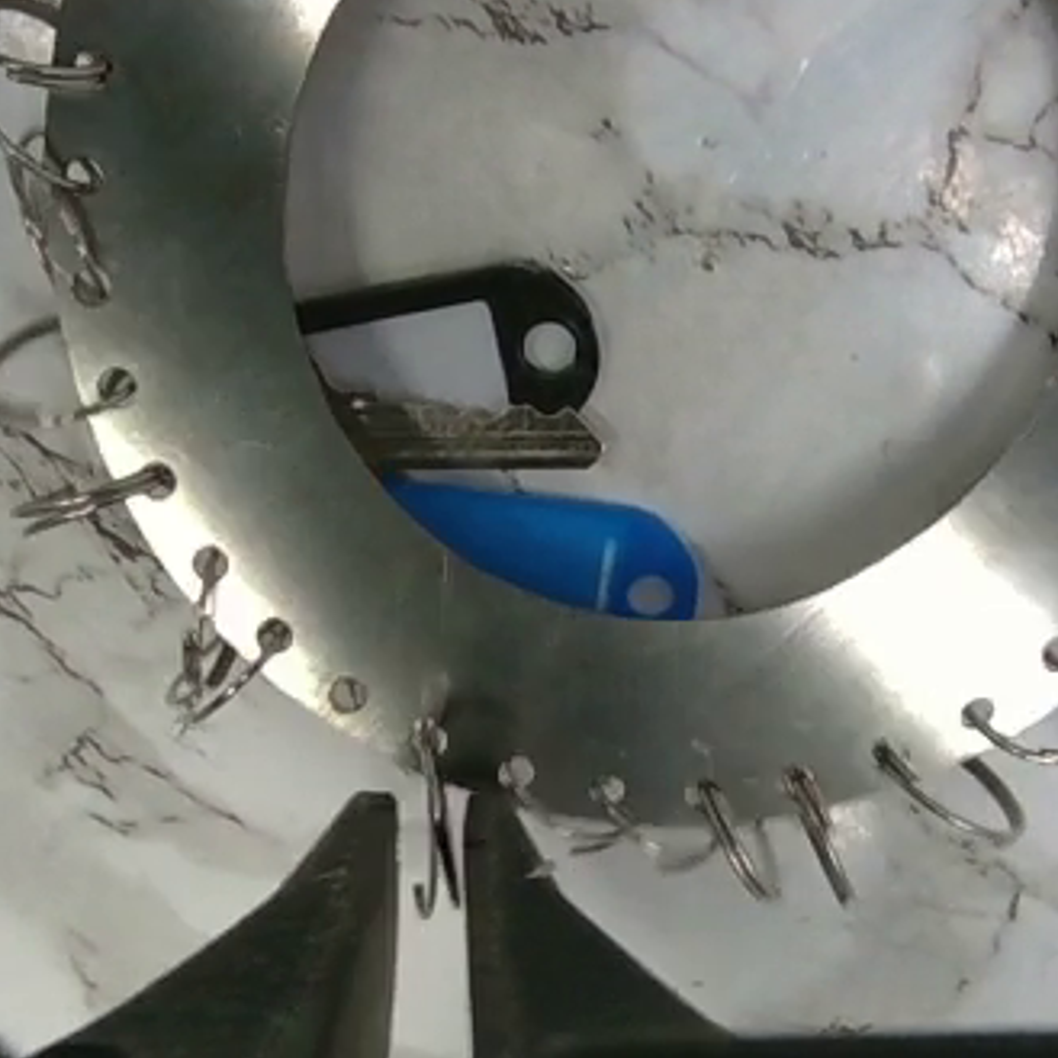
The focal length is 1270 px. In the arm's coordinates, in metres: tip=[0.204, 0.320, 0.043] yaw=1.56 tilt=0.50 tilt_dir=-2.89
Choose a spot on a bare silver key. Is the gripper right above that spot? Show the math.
Bare silver key: pixel (403, 435)
Going straight down, the gripper lands at: (452, 755)
Offset right in the picture ≈ -0.006 m
Offset up in the picture ≈ 0.040 m
Picture right, in the arm's axes = (cos(yaw), sin(yaw)) = (cos(1.56), sin(1.56)) = (0.011, 1.000)
Picture up, in the arm's axes = (-sin(yaw), cos(yaw)) = (-1.000, 0.011)
Move = offset right × picture right + offset up × picture up = -0.006 × (0.011, 1.000) + 0.040 × (-1.000, 0.011) = (-0.040, -0.006) m
New position = tip + move = (0.204, 0.320) + (-0.040, -0.006) = (0.164, 0.314) m
Length of the move = √((-0.040)² + (-0.006)²) = 0.040 m
Lined up (within 0.02 m)? 0.040 ≥ 0.02, so no
